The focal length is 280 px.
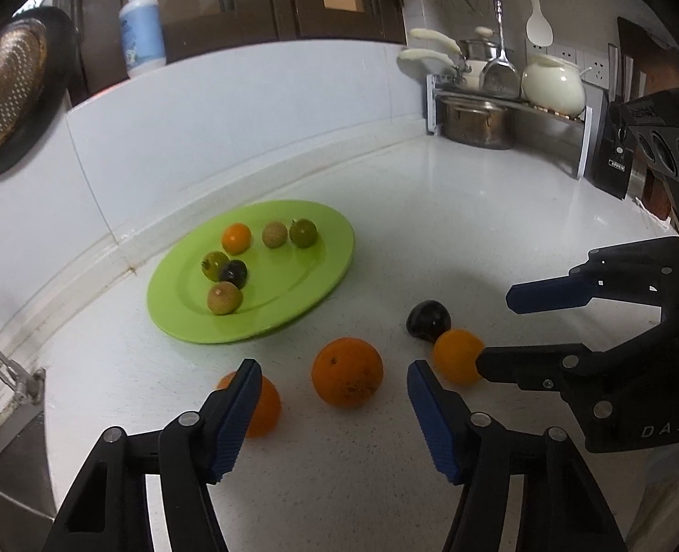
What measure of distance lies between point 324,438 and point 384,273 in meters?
0.148

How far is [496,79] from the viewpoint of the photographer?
16.83 inches

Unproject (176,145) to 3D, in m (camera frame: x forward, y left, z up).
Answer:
(0.299, 0.214, 0.177)

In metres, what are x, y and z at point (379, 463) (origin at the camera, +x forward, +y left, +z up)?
(0.126, -0.022, -0.099)

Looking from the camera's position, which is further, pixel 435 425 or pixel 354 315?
pixel 354 315

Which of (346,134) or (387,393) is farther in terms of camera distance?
(346,134)

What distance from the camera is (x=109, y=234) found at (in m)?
0.277

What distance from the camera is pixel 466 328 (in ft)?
0.614

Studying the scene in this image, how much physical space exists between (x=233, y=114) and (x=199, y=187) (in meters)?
0.117

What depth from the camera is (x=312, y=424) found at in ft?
0.486

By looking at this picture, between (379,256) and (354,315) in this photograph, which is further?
(379,256)

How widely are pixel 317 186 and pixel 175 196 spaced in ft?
0.693

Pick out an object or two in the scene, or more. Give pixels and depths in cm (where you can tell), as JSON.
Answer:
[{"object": "soap bottle", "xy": [142, 35]}, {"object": "green plate", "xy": [328, 260], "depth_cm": 24.1}, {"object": "dark plum", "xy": [428, 321], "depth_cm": 17.1}]

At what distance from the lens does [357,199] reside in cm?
36.2

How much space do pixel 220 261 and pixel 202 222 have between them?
15.5cm

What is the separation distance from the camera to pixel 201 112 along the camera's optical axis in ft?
0.987

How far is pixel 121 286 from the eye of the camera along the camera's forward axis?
0.285 meters

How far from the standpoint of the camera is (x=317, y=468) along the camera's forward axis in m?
0.127
